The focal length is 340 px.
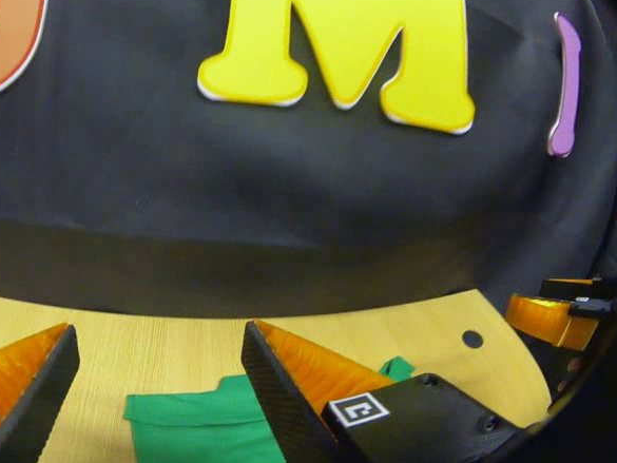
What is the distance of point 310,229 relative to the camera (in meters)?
0.396

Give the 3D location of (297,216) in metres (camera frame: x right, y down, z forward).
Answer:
(-0.012, -0.018, 0.377)

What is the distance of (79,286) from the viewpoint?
1.201 feet

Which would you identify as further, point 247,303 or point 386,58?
point 247,303

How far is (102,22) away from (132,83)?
8.2 centimetres

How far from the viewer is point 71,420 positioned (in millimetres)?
261

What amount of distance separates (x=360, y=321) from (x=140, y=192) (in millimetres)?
436

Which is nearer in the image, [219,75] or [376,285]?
[219,75]

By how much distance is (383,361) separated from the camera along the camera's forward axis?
0.495 metres

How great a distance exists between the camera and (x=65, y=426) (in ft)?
0.822

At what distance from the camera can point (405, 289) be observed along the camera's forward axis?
0.583 metres

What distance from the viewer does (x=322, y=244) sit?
0.420 m

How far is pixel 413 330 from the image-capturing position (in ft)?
1.876

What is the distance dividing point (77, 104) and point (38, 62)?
0.232 ft

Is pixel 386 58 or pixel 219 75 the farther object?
pixel 386 58

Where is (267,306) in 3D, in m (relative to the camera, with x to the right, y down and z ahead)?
(-0.054, 0.125, 0.489)

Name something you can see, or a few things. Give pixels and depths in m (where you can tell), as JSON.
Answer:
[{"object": "pale wooden table", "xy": [128, 344], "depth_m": 0.396}, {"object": "green shirt", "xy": [212, 461]}]

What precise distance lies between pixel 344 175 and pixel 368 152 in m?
0.043
